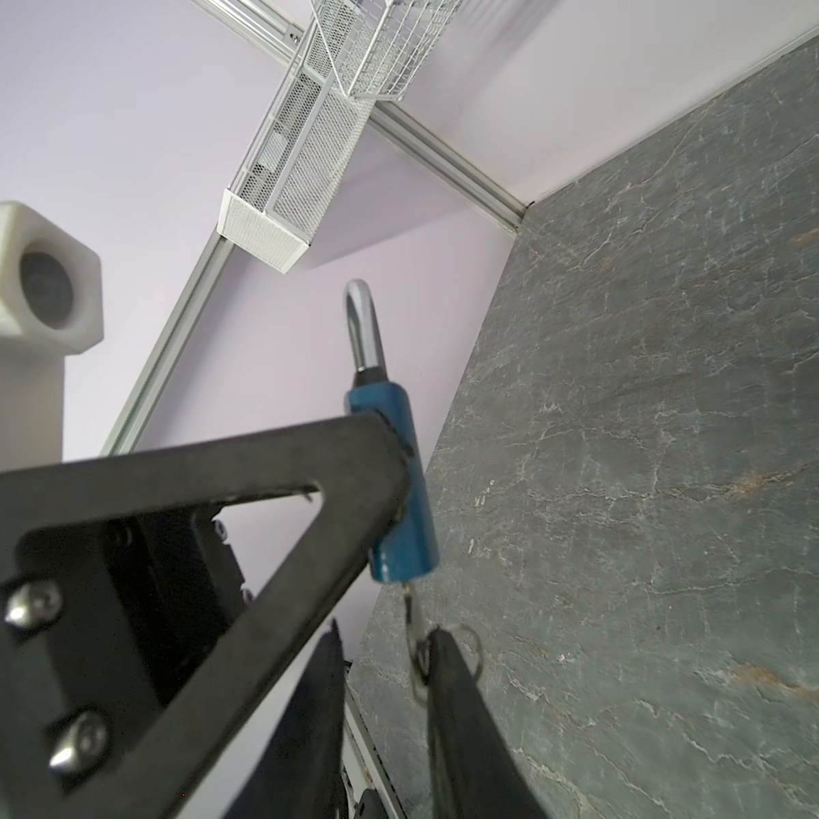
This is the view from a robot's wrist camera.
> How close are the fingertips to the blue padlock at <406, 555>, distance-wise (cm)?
The gap from the gripper tips to the blue padlock at <406, 555> is around 2.6 cm.
